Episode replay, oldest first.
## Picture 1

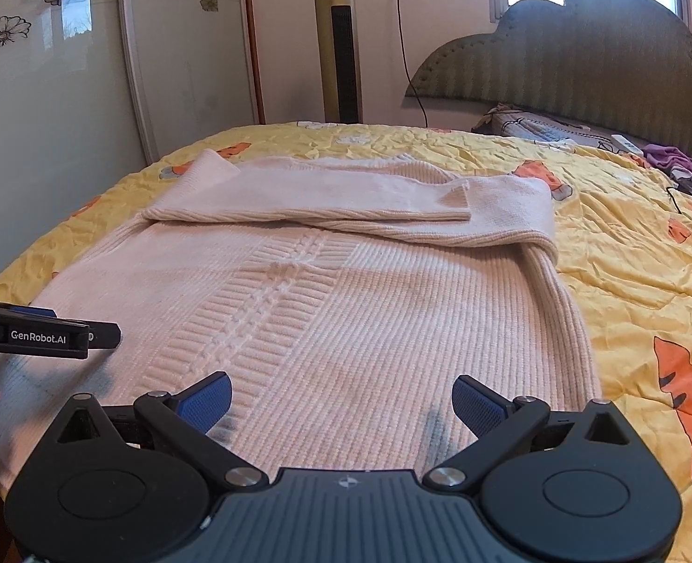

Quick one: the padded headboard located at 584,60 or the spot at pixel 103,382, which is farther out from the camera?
padded headboard located at 584,60
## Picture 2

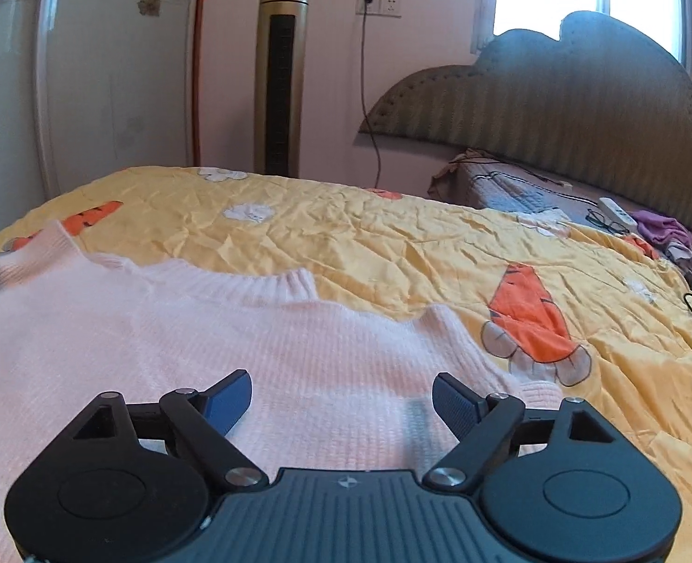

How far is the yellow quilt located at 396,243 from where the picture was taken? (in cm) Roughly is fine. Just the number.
39
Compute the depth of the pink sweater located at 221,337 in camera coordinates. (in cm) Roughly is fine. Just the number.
21
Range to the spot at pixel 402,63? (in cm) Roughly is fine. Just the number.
108
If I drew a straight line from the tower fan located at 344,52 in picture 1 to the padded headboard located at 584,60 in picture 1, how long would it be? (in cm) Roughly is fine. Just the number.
105
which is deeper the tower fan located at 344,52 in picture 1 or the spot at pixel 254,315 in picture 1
tower fan located at 344,52 in picture 1
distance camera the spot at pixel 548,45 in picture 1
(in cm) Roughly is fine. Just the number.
102
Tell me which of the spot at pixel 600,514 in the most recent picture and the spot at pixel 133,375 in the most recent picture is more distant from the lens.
spot at pixel 133,375 in the most recent picture
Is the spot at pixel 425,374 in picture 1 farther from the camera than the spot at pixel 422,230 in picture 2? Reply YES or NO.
NO
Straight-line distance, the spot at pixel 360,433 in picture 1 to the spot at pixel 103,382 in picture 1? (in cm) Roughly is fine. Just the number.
17
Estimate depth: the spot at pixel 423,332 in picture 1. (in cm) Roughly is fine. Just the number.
22
